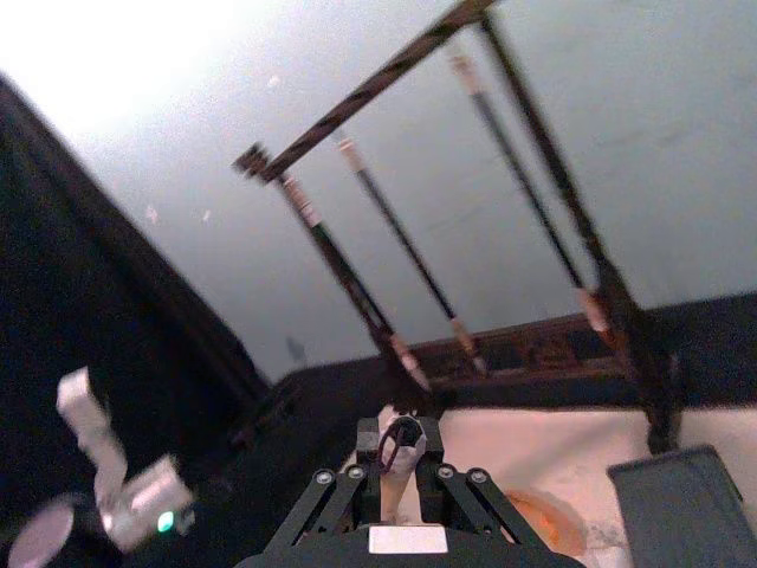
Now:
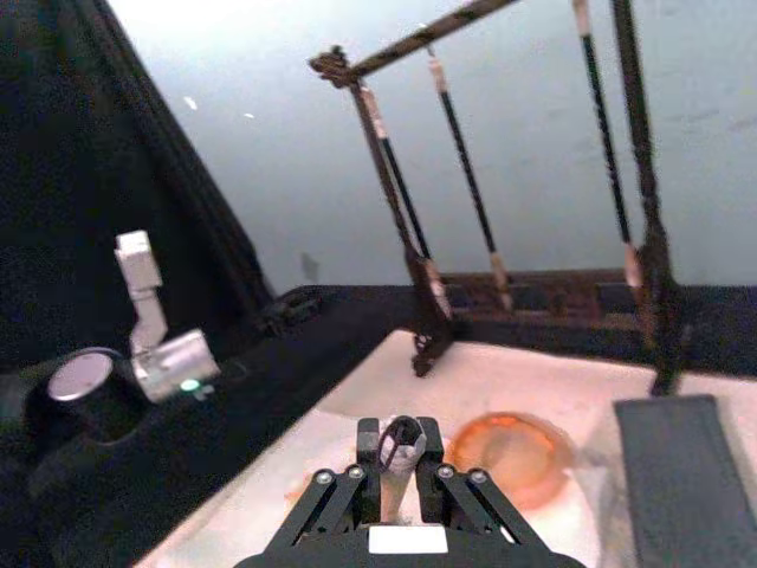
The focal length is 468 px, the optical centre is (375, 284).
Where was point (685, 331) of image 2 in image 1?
[673, 363]
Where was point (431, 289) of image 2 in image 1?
[402, 364]
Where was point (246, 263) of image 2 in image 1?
[234, 357]
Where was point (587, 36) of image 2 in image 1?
[478, 94]
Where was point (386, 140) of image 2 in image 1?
[319, 225]
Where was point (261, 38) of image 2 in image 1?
[201, 142]
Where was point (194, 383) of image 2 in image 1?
[170, 519]
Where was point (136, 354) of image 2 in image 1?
[100, 502]
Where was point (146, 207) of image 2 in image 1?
[126, 321]
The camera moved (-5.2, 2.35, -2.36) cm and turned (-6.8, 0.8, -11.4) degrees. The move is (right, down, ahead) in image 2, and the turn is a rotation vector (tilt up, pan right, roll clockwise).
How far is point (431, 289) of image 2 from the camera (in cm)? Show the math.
Match in image 1: (402, 364)
Lens distortion: small
Without the rotation = (402, 364) rotated by (6.8, -0.8, 11.4) degrees = (385, 311)
Shift in x = 385 - 431 = -46 px
Pixels from centre = 385 - 375 = 10 px
Depth = (focal length * move right - pixels from centre * move ahead) / shift = (468 * (-5.2) - 10 * (-2.36)) / (-46) = (-2433.6 - (-23.6)) / (-46) = -2410 / (-46) = 52.4 cm
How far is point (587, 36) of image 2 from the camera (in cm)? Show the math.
Match in image 1: (478, 94)
Lens distortion: small
Without the rotation = (478, 94) rotated by (6.8, -0.8, 11.4) degrees = (520, 52)
Shift in x = 520 - 587 = -67 px
Pixels from centre = 520 - 375 = 145 px
Depth = (focal length * move right - pixels from centre * move ahead) / shift = (468 * (-5.2) - 145 * (-2.36)) / (-67) = (-2433.6 - (-342.2)) / (-67) = -2091.4 / (-67) = 31.2 cm
